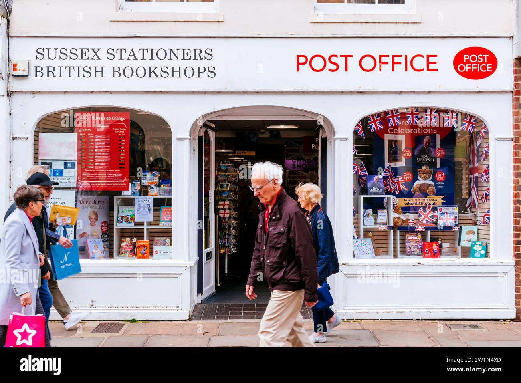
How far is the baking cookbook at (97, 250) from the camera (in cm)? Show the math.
Endpoints: (95, 238), (95, 259)
True size ~ 30.5 cm
Size in pixels = 259 - 238 = 21 px
Focal length ~ 440 px
Depth = focal length * true size / size in pixels = 440 * 30.5 / 21 = 639.0 cm
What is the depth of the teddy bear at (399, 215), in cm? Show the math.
Endpoints: (397, 205), (397, 226)
True size ~ 31.2 cm
Size in pixels = 226 - 205 = 21 px
Depth = focal length * true size / size in pixels = 440 * 31.2 / 21 = 653.7 cm
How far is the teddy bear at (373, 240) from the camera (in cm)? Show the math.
Endpoints: (366, 231), (380, 255)
True size ~ 41.6 cm
Size in pixels = sqrt((380 - 366)**2 + (255 - 231)**2) = 28 px
Depth = focal length * true size / size in pixels = 440 * 41.6 / 28 = 653.7 cm
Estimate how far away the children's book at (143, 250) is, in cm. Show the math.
Endpoints: (142, 240), (142, 259)
True size ~ 27.5 cm
Size in pixels = 259 - 240 = 19 px
Depth = focal length * true size / size in pixels = 440 * 27.5 / 19 = 636.8 cm
